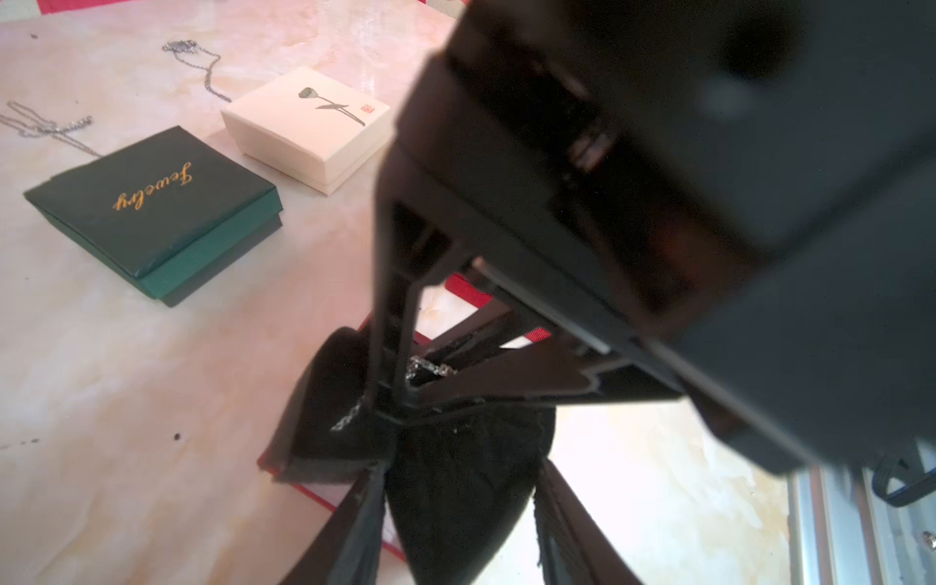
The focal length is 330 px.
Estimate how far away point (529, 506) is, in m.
0.17
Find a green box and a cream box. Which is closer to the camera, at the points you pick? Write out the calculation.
Green box: at (151, 201), depth ~ 18.0 cm
Cream box: at (309, 126), depth ~ 24.1 cm
Comparison: 18.0 < 24.1
Closer to the camera: green box
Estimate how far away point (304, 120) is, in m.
0.24
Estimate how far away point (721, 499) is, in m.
0.19
